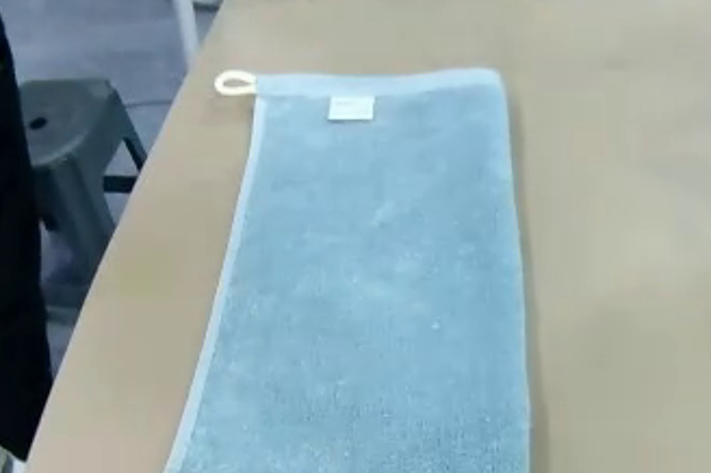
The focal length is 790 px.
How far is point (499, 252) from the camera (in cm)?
47.5
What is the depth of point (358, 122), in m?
0.547
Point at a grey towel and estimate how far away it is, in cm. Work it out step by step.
Position in the image: (367, 302)
Opposite edges: (214, 296), (526, 308)
Span in pixels = sqrt((526 - 214)^2 + (308 - 296)^2) = 312 px
Actual span: about 18.1 cm
Distance from the camera = focal length * actual span / span in pixels = 790 * 18.1 / 312 = 45.8 cm
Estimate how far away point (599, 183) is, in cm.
52.0
